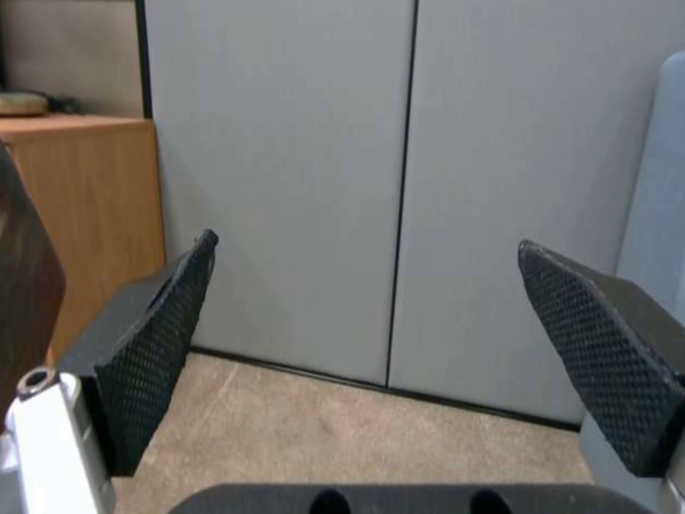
* **real distance the grey wall panels at 341,178 to the surface at 15,228:** 559 mm.
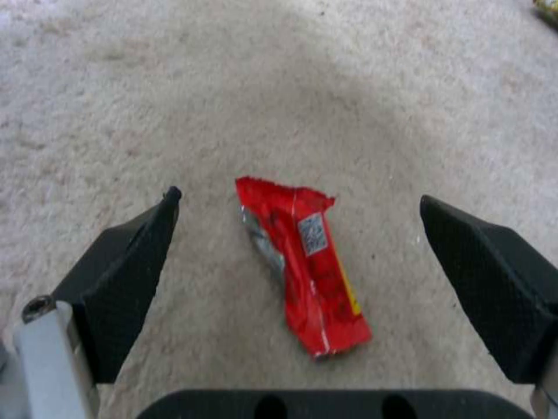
* **real distance the red wrapper at 306,264 to the surface at 39,64:** 210 mm.
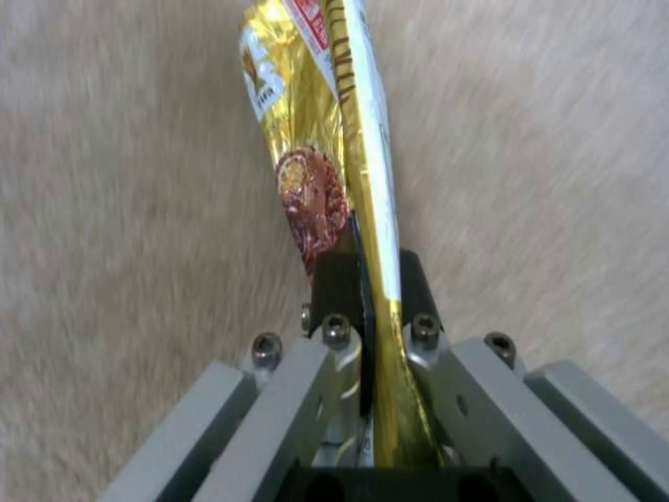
* **real distance the gold snack wrapper at 327,140 to the surface at 178,150:** 92 mm.
